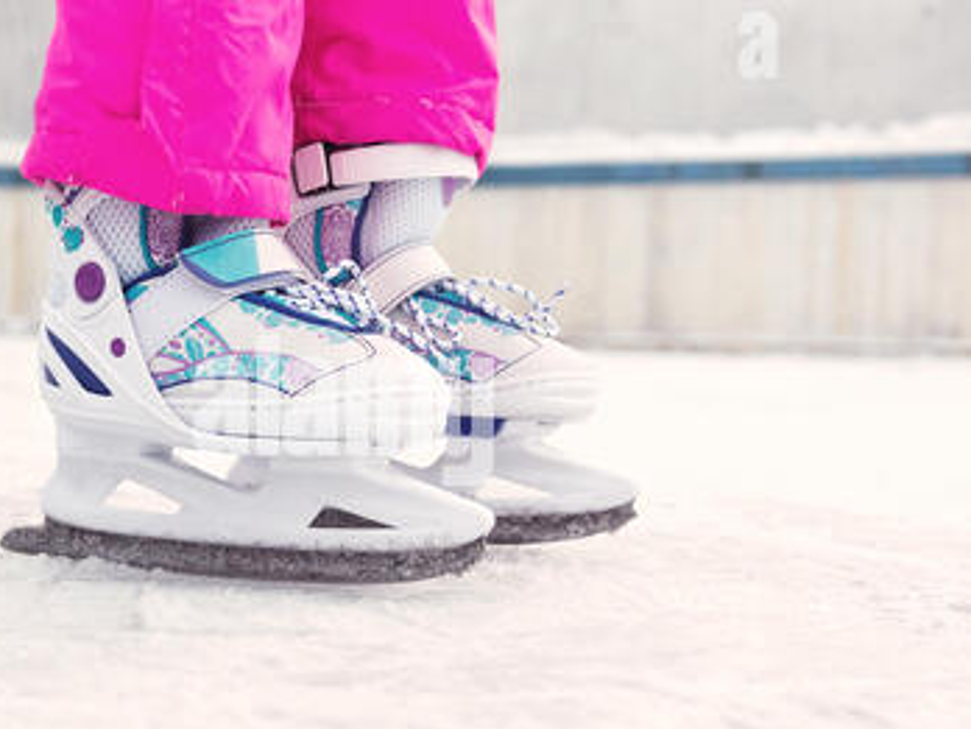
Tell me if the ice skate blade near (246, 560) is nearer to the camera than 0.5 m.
no
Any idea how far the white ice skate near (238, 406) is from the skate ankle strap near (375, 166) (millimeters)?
approximately 197 mm
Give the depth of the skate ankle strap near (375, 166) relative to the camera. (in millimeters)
approximately 1143 mm
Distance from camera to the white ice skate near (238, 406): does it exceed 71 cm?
yes
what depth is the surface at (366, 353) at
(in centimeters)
approximately 103.0 cm
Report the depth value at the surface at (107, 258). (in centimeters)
approximately 107.6 cm
